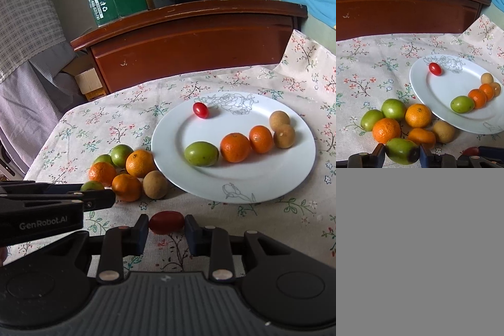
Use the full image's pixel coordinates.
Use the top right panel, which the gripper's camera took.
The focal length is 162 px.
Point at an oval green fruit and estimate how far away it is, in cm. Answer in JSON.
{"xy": [401, 151], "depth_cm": 13.7}
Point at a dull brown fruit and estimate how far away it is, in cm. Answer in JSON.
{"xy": [444, 132], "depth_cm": 19.3}
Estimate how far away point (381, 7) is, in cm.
30.7
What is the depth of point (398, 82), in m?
0.273
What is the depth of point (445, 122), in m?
0.199
